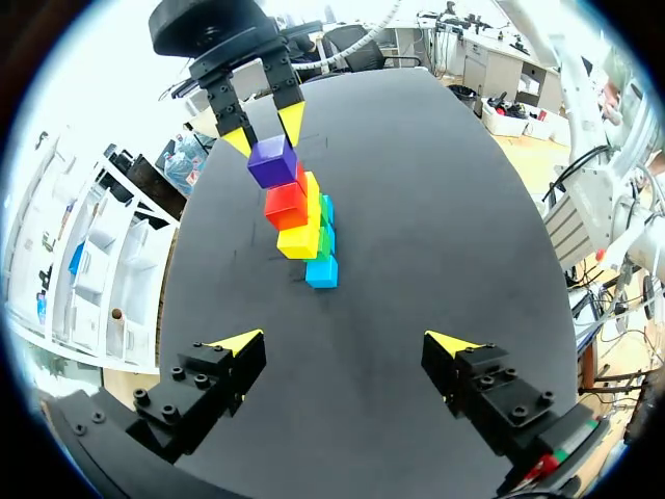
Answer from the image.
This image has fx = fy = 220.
**Question:** Depth difference? the point at (x=474, y=247) vs. the point at (x=458, y=394).
**Answer:** 18.6 cm.

**Question:** What depth would a depth sensor at the camera report for the point at (x=330, y=109)?
**Answer:** 44.6 cm.

**Question:** Quick one: the point at (x=497, y=300) nearer the lens than the point at (x=217, y=332)?
**Answer:** Yes.

**Question:** What's the range from the camera to the point at (x=371, y=363)?
**Answer:** 21.8 cm.

**Question:** Depth reading at the point at (x=391, y=315)?
**Answer:** 23.7 cm.

**Question:** Compute the norm of the vector from the point at (x=330, y=109) to the point at (x=474, y=247).
**Answer:** 44.2 cm.

